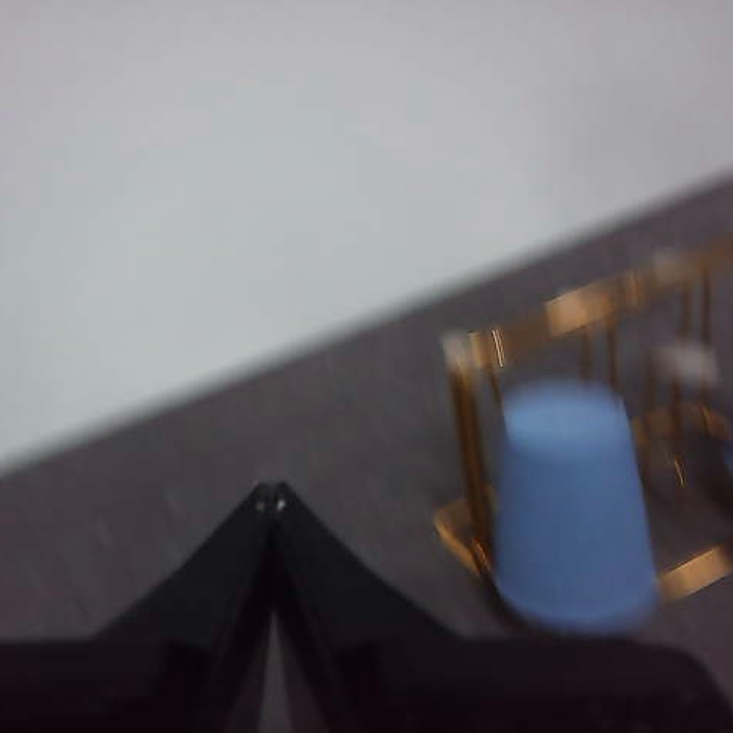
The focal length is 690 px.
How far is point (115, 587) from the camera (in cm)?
55.3
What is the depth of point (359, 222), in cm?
82.1
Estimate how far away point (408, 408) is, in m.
0.675
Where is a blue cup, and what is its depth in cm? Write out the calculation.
Position in the image: (573, 558)
Opposite edges: (498, 506), (643, 506)
Span in the image = 643 - 498 = 145 px
Real span ~ 7.2 cm
Depth = focal length * real span / span in the image = 690 * 7.2 / 145 = 34.3 cm
